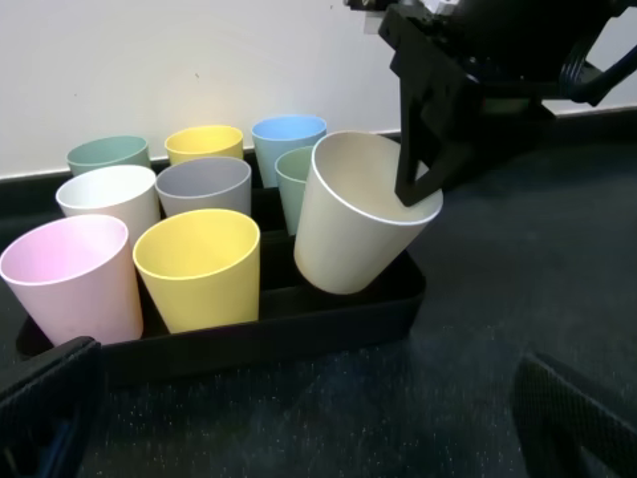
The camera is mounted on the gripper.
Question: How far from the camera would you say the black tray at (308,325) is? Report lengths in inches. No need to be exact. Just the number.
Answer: 10

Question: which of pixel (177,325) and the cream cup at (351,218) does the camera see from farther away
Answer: pixel (177,325)

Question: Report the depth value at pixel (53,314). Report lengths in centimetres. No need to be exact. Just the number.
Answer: 23

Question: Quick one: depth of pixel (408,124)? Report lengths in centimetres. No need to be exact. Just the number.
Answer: 22

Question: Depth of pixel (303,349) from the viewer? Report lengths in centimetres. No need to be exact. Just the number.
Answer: 28

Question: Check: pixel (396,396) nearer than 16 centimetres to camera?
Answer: No.

